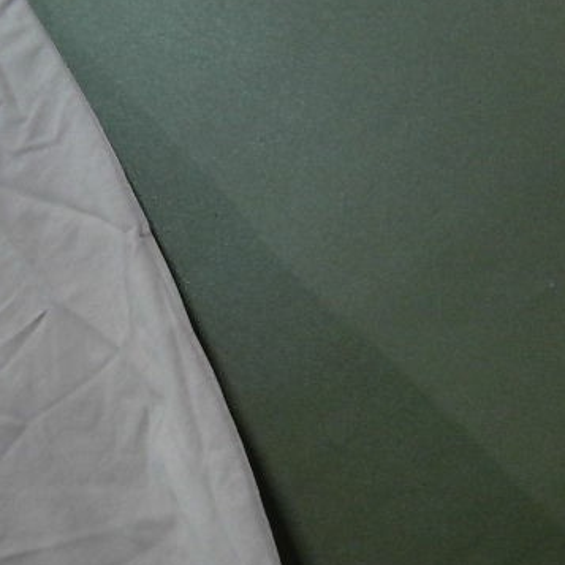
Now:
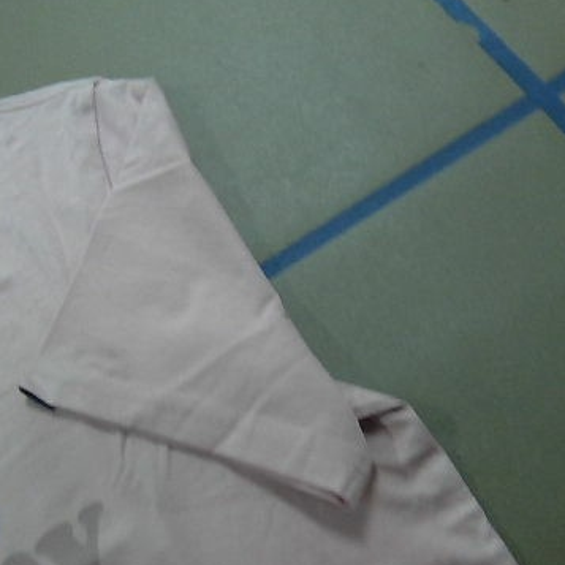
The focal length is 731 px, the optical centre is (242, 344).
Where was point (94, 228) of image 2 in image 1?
out of view
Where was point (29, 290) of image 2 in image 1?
out of view
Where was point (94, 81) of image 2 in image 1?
out of view
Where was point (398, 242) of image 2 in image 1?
out of view
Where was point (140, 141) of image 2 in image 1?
out of view
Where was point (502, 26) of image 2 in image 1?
out of view
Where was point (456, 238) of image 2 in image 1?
out of view
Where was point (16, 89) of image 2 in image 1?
out of view
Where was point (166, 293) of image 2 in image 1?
out of view
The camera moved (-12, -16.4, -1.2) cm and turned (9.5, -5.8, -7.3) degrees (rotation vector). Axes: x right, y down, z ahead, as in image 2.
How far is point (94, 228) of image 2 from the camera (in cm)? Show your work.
Same point in image 1: out of view, so can't triangulate
Depth by eye: about 37.9 cm
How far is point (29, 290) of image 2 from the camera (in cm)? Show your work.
Same point in image 1: out of view, so can't triangulate
Depth by eye: about 38.2 cm
